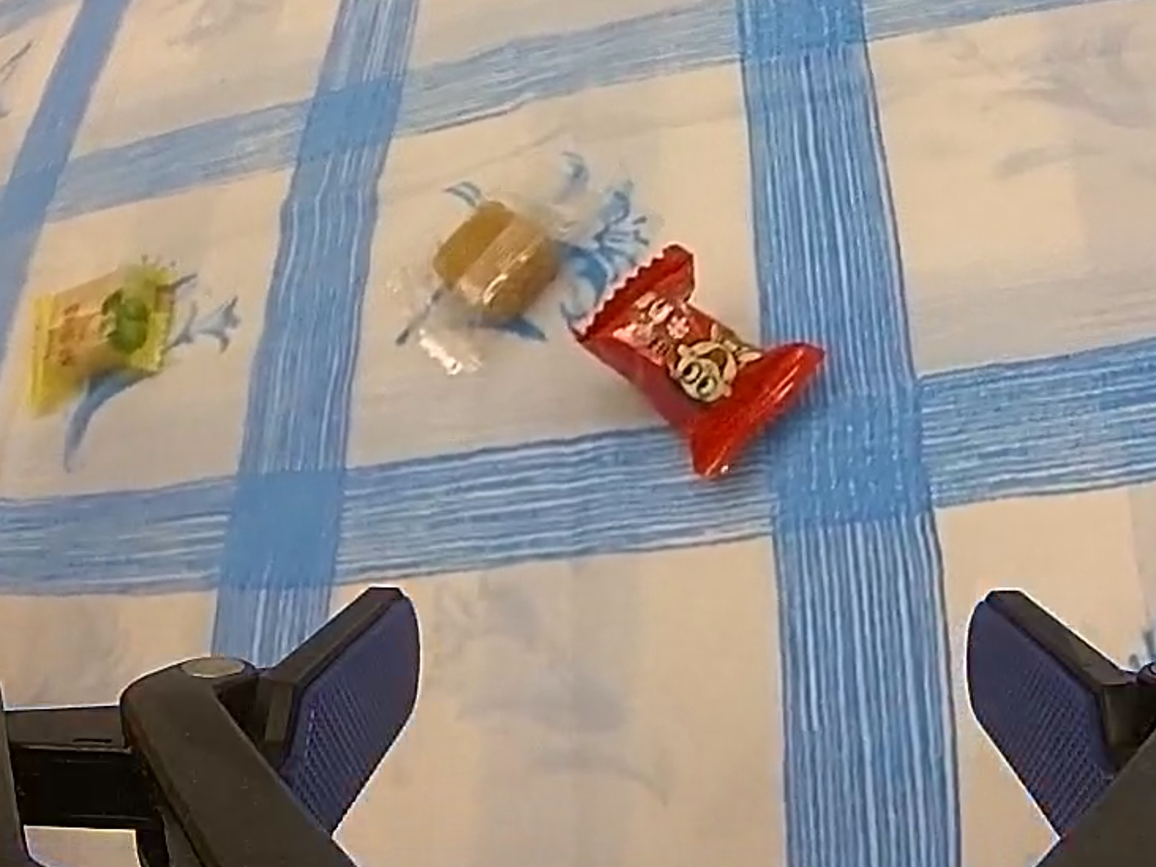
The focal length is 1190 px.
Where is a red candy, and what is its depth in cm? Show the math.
Location: (717, 386)
Edges: (629, 277), (770, 422)
Apparent size = sqrt((770 - 629)^2 + (422 - 277)^2) = 202 px
Physical size: about 3.8 cm
Distance from the camera = focal length * physical size / apparent size = 1190 * 3.8 / 202 = 22.4 cm
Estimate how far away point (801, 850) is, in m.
0.18
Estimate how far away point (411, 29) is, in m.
0.30
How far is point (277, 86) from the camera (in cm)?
30.9
